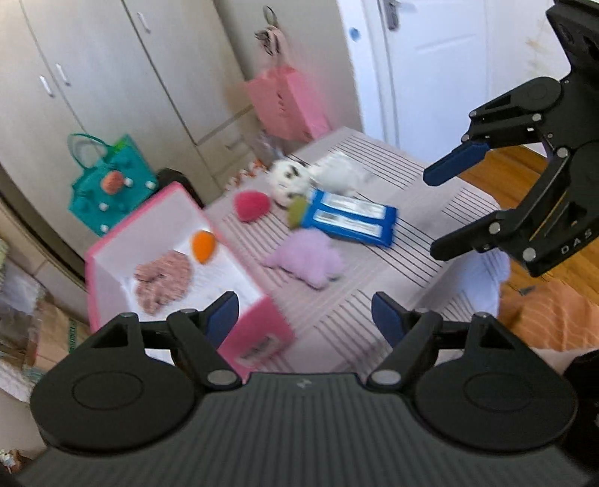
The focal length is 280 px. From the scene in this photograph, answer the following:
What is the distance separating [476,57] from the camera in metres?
0.924

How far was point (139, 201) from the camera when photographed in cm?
85.9

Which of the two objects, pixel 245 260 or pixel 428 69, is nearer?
pixel 245 260

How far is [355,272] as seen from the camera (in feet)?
1.187

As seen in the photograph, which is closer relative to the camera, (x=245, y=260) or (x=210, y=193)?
(x=245, y=260)

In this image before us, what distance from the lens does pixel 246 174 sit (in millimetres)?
1329

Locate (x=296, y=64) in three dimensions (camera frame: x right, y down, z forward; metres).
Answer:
(-0.020, -0.565, 0.825)

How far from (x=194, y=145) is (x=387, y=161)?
913mm

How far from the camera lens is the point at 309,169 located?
1.636 feet

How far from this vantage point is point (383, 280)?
0.343 metres

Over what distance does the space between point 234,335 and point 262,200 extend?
27.4cm

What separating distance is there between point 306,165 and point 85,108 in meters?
0.865

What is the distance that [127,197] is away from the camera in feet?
2.676

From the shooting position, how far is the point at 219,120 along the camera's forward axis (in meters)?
1.145

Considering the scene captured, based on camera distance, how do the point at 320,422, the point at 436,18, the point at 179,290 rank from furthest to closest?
the point at 436,18
the point at 179,290
the point at 320,422

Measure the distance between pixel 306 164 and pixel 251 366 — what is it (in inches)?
15.51

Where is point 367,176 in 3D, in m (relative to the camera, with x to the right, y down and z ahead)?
(0.115, -0.099, 0.483)
